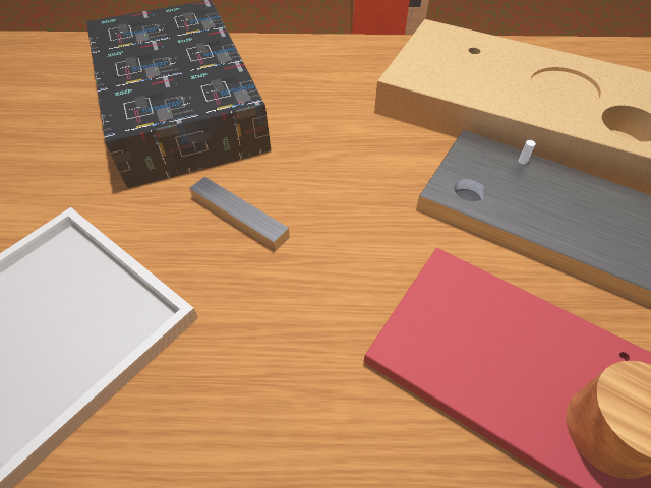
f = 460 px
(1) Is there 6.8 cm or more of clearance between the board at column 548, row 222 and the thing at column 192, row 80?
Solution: Yes.
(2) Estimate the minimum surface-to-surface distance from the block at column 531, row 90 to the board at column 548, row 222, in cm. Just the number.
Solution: 0.6
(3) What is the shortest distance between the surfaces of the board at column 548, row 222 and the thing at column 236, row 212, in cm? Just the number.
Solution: 8.3
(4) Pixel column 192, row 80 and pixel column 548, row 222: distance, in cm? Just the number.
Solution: 24.7
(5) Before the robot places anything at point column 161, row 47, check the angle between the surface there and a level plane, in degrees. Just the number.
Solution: 0
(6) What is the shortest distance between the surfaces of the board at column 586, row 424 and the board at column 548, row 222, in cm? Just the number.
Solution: 2.9
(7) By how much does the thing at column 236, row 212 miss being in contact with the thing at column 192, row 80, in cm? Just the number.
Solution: 1.7
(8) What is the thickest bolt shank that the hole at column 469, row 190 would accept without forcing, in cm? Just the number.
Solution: 2.0
